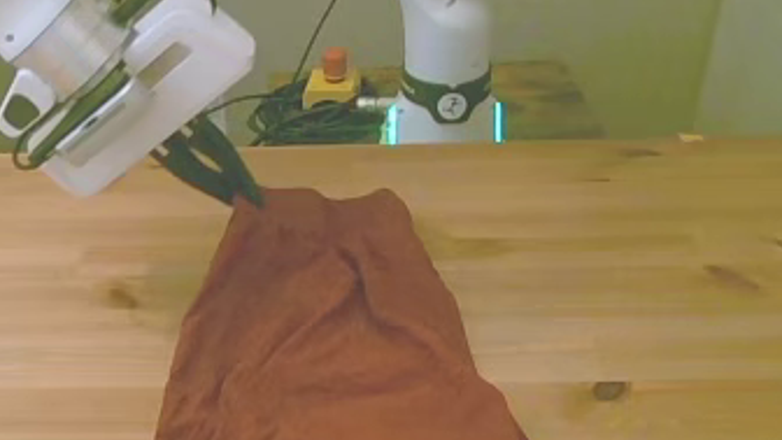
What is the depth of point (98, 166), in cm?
74.2
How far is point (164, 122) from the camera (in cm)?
71.3
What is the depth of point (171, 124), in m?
0.715
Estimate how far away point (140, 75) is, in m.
0.691
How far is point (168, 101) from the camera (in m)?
0.701
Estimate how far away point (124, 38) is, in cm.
67.5
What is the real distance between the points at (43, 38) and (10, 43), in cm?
2.5
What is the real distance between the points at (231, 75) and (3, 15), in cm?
16.5
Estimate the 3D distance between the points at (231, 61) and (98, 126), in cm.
12.3
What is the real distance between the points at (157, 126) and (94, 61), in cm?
7.8
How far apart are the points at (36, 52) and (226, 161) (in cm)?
17.5
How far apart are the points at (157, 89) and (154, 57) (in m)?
0.026
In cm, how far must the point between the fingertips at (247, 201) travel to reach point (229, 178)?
3.6
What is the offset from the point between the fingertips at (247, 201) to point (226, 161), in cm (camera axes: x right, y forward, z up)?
-1.5, -3.1, 3.2
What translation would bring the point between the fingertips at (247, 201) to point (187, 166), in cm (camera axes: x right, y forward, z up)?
-4.7, -3.3, 2.8
